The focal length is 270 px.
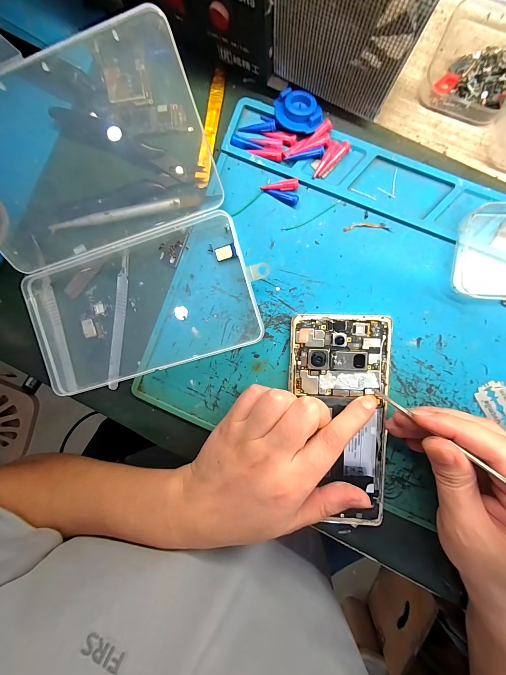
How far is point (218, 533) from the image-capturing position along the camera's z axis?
0.622 ft

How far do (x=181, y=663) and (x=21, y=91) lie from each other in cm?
37.3

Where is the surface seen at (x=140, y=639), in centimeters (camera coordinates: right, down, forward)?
(-6.4, 17.1, 15.5)

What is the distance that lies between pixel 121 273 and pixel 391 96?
0.242 meters

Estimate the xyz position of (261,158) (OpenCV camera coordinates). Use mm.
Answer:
(6, -132, 202)

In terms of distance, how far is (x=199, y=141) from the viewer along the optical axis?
0.211 metres

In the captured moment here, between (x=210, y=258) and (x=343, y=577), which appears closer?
(x=210, y=258)

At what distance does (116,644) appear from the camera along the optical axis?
14.8cm

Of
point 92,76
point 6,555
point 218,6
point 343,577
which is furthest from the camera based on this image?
point 343,577

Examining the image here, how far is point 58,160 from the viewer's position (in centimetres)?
21.9

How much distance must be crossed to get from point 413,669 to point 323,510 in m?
1.045

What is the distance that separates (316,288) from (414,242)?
78mm

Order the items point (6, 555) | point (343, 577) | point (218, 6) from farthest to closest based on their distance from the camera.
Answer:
point (343, 577), point (6, 555), point (218, 6)

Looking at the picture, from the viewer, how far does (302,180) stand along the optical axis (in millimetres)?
200

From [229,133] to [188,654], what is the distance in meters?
0.343

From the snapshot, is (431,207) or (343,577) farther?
(343,577)

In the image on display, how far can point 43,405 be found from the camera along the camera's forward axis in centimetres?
102.9

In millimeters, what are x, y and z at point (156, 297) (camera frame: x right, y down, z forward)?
(-78, -33, 221)

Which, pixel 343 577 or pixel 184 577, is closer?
pixel 184 577

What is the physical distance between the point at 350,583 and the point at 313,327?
1.229 meters

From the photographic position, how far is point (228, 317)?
21.9cm

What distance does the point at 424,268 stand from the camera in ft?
0.668

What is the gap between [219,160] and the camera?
0.208 metres
